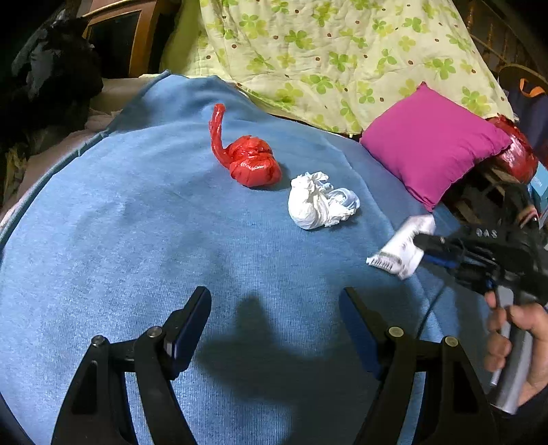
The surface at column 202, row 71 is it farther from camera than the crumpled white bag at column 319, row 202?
yes

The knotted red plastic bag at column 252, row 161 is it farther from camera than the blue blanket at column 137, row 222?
yes

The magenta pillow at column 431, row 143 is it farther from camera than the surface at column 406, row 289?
yes

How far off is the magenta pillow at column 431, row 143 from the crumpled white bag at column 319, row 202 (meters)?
0.437 meters

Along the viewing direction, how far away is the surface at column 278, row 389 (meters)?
0.112 meters

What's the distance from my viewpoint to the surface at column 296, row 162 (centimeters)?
33.8 centimeters

